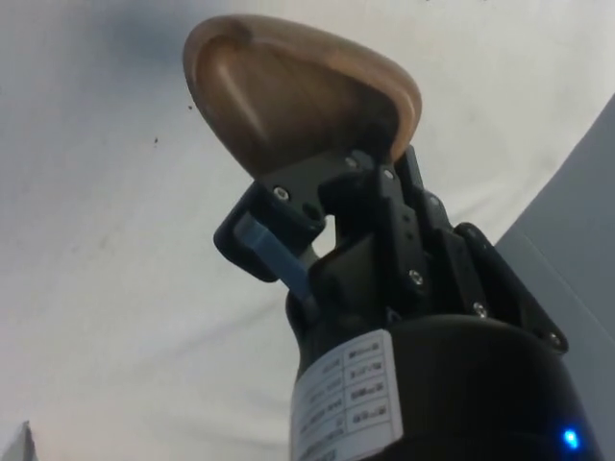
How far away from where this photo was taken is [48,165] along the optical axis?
327mm

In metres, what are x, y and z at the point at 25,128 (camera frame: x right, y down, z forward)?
(-0.147, -0.058, 0.305)

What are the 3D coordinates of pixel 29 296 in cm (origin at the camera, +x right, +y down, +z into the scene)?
(-18.8, 3.7, 39.6)

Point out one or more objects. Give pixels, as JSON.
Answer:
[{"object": "cup", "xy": [289, 100]}]

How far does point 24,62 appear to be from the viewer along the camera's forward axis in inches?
11.05

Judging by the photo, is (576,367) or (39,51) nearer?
(39,51)

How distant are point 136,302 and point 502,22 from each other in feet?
1.063

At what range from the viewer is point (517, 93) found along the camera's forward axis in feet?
1.460

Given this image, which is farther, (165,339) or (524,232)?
(524,232)

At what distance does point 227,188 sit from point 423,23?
0.534 feet

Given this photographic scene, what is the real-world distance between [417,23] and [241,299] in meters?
0.260

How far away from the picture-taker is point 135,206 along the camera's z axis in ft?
1.229

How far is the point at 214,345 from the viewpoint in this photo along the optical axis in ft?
1.756

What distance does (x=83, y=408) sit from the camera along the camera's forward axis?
52.3 centimetres

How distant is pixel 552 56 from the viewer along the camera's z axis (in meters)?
0.429

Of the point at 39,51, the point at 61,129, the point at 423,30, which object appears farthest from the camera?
the point at 423,30

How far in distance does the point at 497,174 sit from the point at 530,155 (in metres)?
0.032

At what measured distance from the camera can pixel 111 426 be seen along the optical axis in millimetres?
567
